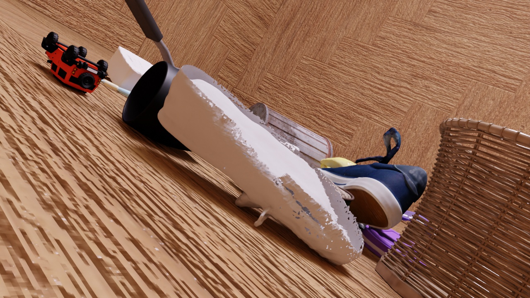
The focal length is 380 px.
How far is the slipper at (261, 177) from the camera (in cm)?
37.1
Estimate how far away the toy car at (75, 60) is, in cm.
48.6
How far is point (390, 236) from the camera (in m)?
0.62
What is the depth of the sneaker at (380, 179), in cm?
64.8
